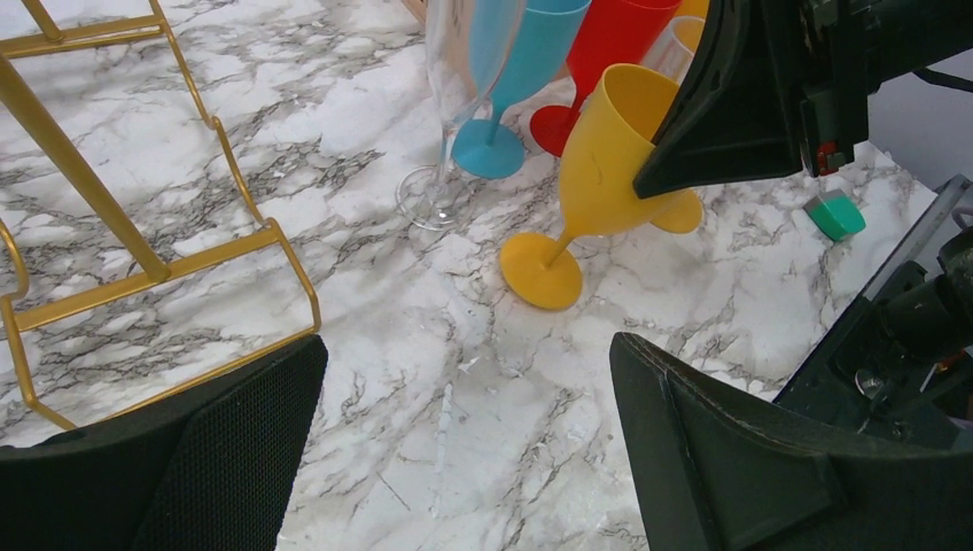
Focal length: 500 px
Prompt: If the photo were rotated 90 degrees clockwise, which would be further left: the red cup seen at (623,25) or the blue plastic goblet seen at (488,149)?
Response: the blue plastic goblet

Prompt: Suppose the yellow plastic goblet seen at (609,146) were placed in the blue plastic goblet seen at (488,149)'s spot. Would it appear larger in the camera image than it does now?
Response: no

